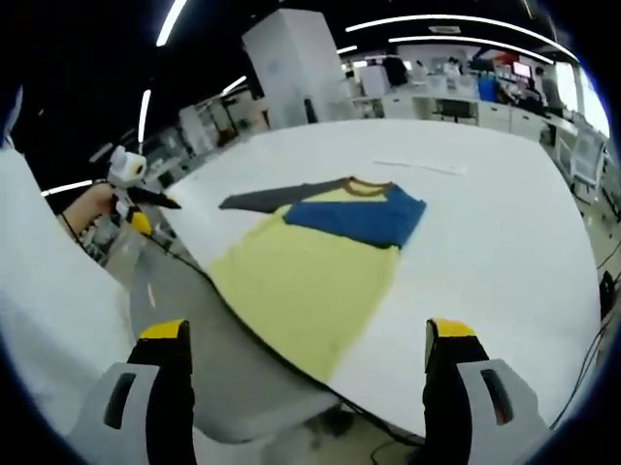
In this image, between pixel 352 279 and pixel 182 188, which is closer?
pixel 352 279

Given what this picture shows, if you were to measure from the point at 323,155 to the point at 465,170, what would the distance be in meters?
0.54

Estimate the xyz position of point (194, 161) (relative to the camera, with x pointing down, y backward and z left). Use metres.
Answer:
(-1.968, -4.804, 3.082)

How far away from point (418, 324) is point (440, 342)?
20.4 centimetres

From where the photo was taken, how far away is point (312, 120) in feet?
8.89

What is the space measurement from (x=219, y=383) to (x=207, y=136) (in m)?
5.99

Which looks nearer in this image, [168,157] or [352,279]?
[352,279]

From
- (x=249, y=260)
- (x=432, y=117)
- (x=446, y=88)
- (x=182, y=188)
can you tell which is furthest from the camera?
(x=432, y=117)

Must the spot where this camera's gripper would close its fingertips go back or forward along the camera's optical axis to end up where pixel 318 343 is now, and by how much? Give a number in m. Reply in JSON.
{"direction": "forward", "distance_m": 0.127}

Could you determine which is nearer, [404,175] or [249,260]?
[249,260]

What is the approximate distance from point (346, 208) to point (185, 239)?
541mm

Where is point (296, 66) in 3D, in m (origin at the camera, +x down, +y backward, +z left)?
(-2.415, -2.258, 0.155)

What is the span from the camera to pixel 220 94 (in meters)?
4.16

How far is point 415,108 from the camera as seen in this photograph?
185.6 cm

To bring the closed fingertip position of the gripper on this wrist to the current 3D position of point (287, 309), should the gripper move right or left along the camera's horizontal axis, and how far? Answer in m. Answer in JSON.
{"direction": "left", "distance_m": 0.043}

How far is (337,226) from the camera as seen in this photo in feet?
1.40

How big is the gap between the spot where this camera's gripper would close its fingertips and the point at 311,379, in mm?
167

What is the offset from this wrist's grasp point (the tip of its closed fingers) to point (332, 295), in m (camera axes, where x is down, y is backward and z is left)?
(0.043, -0.181, -0.028)

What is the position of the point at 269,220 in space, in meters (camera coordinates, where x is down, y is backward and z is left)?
(-0.032, -0.521, 0.097)

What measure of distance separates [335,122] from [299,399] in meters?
1.44

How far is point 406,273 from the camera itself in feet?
0.96

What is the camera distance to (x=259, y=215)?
574 mm

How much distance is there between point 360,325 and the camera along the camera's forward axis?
25.6 cm

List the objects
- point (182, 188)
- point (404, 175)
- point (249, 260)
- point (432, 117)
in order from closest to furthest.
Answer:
1. point (249, 260)
2. point (404, 175)
3. point (182, 188)
4. point (432, 117)

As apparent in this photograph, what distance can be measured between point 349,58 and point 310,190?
5.79 m

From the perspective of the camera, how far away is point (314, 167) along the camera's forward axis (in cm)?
71.5

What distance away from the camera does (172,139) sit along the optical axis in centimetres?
422.6
